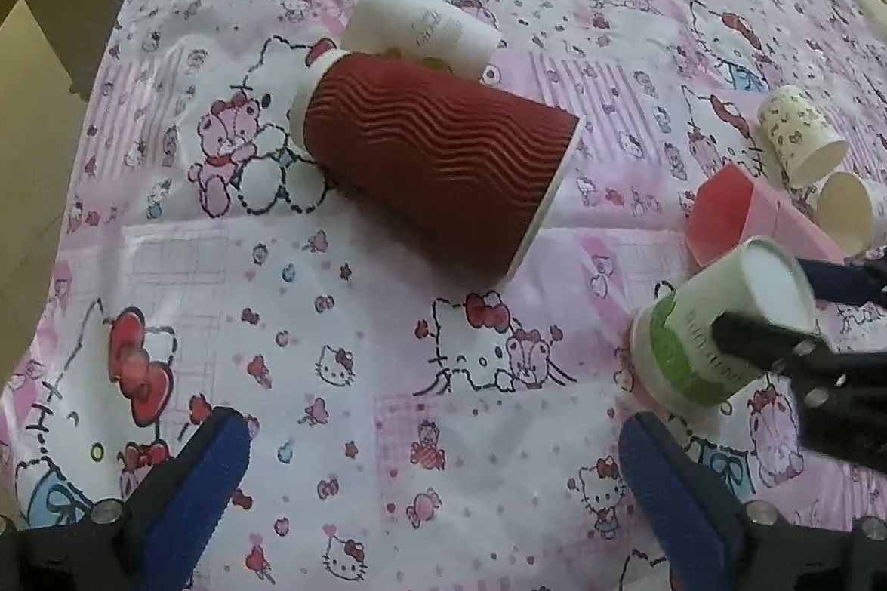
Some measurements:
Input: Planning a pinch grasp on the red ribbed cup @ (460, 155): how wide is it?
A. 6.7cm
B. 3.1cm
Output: A
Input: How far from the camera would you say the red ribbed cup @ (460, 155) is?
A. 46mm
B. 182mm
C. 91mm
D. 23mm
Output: B
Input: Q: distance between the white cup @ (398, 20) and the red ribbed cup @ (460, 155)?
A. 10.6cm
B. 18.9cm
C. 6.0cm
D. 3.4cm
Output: A
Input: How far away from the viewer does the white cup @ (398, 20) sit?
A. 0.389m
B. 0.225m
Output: B
